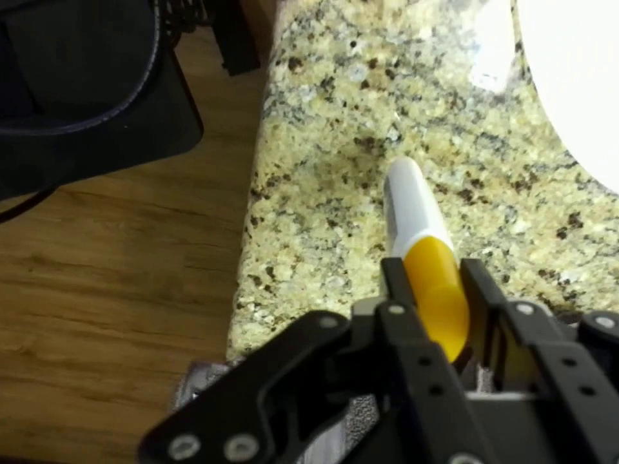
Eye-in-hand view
In camera coordinates, the white bottle near (415,208) has a depth of 0.202 m.
Pixel (594,429) lies at a distance from the tabletop near (318,251) of about 0.254 m.
The estimated depth of the tabletop near (318,251) from the camera is 0.322 m.
As the crow flies, the white bottle near (415,208) to pixel (218,194) is 1.172 m.
The z-distance from the camera to pixel (218,194) is 1.332 m.
